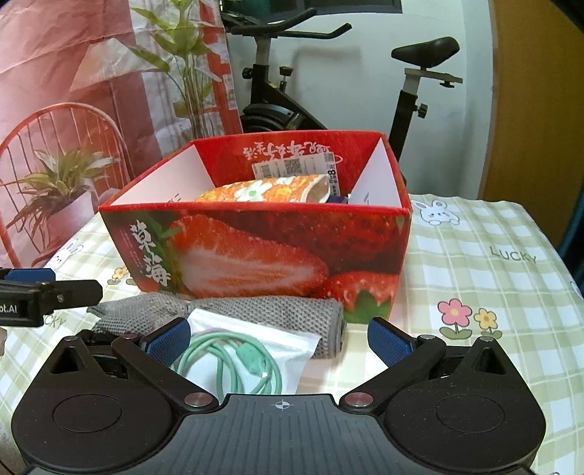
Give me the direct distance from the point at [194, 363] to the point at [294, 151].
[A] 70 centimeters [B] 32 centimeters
B
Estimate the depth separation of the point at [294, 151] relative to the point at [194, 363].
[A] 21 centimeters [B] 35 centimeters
A
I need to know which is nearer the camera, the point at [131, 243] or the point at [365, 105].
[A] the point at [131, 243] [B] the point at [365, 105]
A
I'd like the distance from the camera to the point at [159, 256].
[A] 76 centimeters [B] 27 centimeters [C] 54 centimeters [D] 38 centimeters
B
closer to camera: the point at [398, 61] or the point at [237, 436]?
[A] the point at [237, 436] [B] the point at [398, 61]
A
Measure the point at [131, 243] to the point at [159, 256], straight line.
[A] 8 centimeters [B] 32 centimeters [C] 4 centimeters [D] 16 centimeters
C
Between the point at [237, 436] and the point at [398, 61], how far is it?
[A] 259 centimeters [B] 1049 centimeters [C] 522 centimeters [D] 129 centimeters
D
